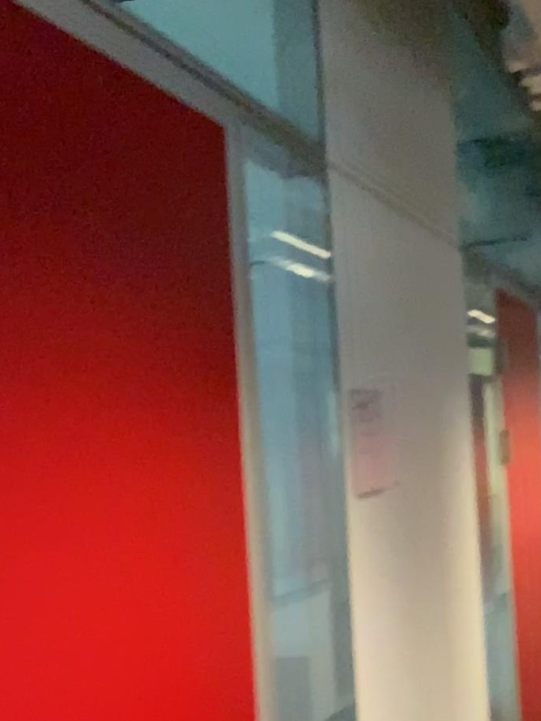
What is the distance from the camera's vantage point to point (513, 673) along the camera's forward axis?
428 cm

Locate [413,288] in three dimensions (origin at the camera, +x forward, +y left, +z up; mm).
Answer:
(3123, -352, 179)

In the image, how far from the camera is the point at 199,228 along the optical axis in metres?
1.89

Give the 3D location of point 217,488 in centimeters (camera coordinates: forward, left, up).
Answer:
(185, 8, -19)

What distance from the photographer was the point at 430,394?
321 centimetres

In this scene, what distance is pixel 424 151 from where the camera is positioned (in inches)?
131

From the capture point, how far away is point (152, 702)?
1.62m

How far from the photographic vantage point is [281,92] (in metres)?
2.55

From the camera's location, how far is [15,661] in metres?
1.32

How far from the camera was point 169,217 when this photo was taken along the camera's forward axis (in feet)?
5.90

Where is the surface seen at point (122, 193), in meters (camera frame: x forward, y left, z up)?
(1.66, 0.19, 0.21)

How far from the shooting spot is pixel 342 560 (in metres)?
2.44
